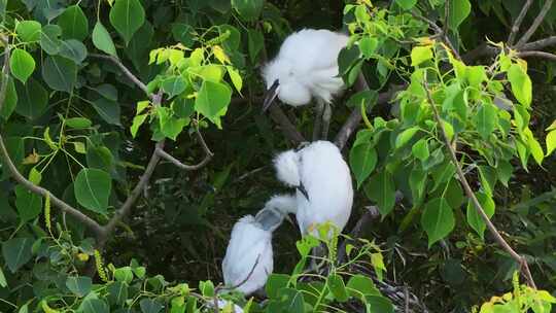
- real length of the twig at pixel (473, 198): 49 centimeters
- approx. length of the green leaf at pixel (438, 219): 12 centimeters
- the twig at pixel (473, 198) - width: 1 centimeter
